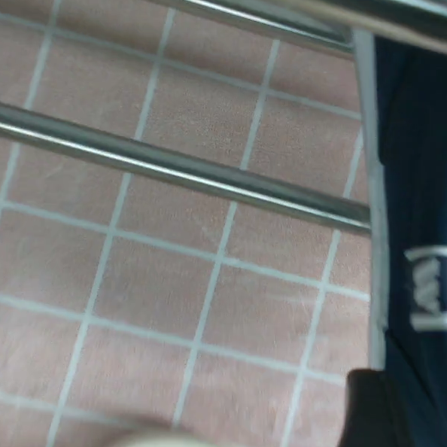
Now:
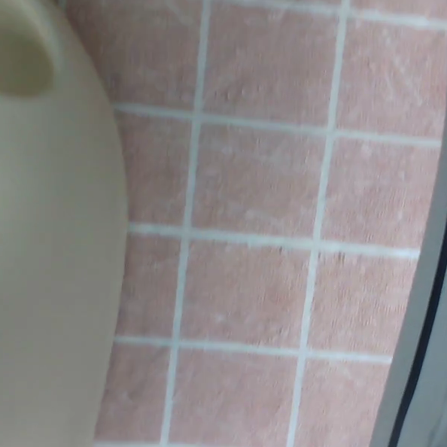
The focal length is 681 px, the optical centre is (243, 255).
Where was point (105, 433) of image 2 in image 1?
out of view
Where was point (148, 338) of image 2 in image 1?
out of view
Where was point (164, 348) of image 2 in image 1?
out of view
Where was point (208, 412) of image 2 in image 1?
out of view
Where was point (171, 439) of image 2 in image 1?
out of view
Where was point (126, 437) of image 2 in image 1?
out of view
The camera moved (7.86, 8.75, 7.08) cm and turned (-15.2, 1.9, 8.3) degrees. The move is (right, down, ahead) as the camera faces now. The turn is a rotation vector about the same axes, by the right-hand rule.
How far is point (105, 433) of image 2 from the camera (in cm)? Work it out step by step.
In image 1: out of view, so can't triangulate
Depth by eye ≈ 26.5 cm
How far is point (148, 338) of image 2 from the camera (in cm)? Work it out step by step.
In image 1: out of view, so can't triangulate
Depth by eye ≈ 26.1 cm
